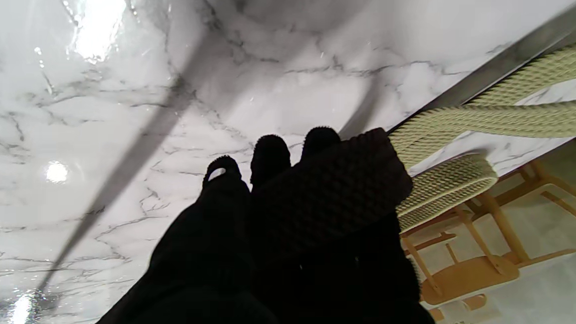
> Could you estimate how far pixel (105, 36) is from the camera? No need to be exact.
Somewhere near 0.11 meters.
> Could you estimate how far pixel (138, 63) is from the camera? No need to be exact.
Somewhere near 0.13 meters.
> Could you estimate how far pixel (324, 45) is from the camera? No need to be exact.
Somewhere near 0.15 meters.
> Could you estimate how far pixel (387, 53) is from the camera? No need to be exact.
Somewhere near 0.17 meters.
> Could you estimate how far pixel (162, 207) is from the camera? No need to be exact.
Somewhere near 0.23 meters.
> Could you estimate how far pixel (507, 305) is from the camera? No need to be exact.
Somewhere near 0.50 meters.
